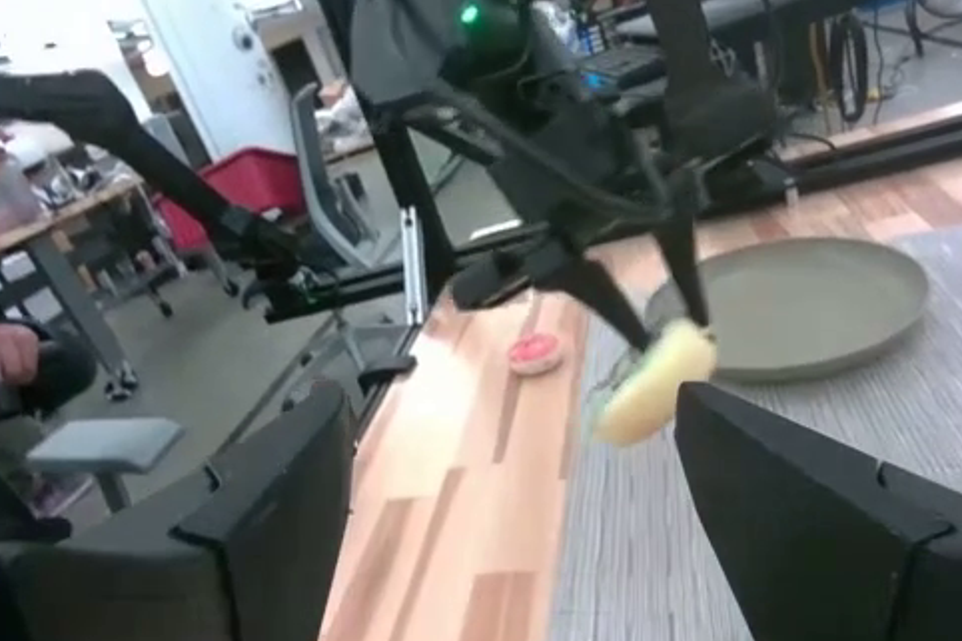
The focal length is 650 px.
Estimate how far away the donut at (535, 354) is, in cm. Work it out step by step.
True span ≈ 4.6 cm
Edge pixels: (509, 355), (561, 355)
Span in pixels = 561 − 509 = 52 px
Distance = focal length × true span / span in pixels = 650 × 4.6 / 52 = 57.5 cm
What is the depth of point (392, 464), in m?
0.513
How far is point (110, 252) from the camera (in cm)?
364.5
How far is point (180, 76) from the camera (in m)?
3.832
